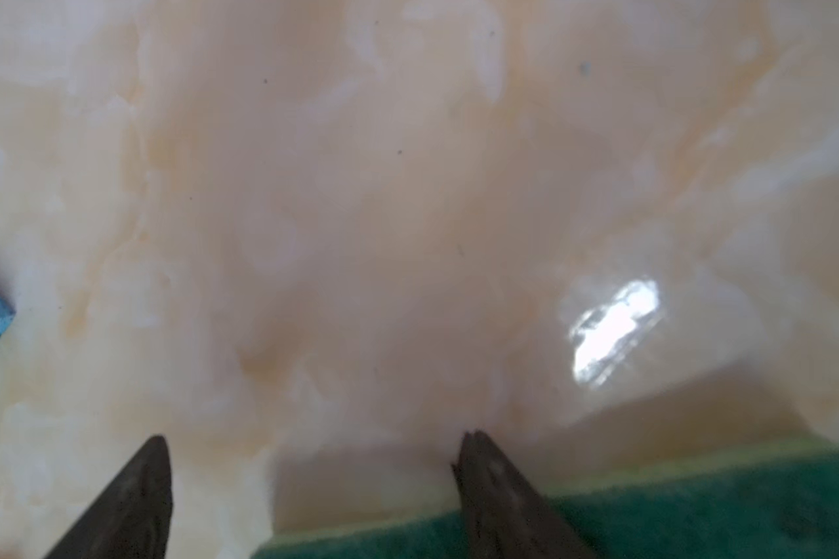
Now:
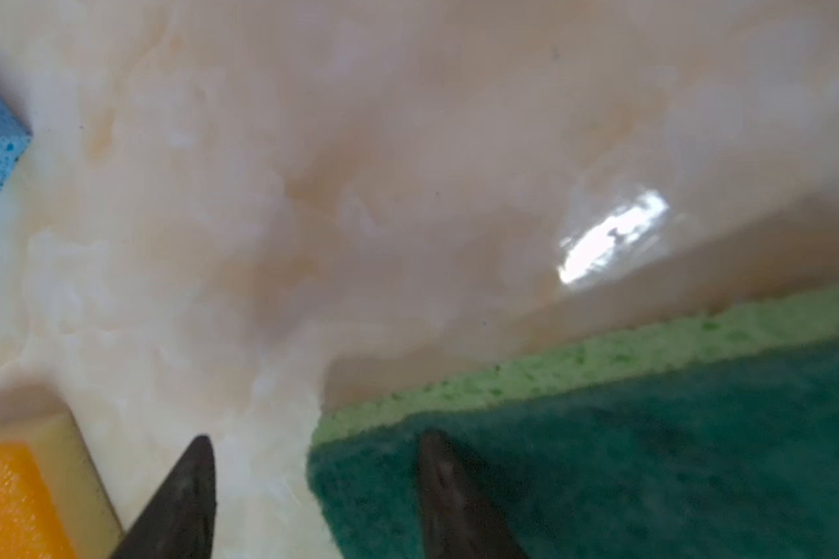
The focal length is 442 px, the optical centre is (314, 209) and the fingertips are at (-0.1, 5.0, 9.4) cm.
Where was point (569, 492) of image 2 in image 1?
out of view
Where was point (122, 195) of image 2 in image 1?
[94, 369]
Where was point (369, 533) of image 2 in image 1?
out of view
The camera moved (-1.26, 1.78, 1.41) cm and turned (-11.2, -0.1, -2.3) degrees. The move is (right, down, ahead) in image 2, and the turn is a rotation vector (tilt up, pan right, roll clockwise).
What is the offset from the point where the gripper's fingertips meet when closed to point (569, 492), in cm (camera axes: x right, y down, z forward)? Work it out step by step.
Same point in image 1: out of view, so can't triangulate
Estimated depth: about 8.3 cm
Right of the camera: about 4.8 cm
Down from the camera: about 5.0 cm
Offset = (right, down, depth) - fingertips = (4.8, 5.0, 8.3) - (-0.1, 5.0, 9.4) = (4.9, 0.0, -1.1) cm
Between the fingers? maybe
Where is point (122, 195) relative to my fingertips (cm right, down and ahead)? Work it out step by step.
Same point in image 1: (94, 369)
Lens distortion: small, but non-square pixels can throw off triangulation
Estimated depth: about 11.5 cm
Right of the camera = (x - centre x) * depth / focal length = (122 - 314) * 11.5 / 442 = -5.0 cm
Down from the camera = (y - centre y) * depth / focal length = (195 - 209) * 11.5 / 442 = -0.4 cm
Offset = (right, down, depth) - fingertips = (-5.0, -0.4, 11.5) - (-0.1, 5.0, 9.4) = (-4.9, -5.4, 2.1) cm
Between the fingers? no
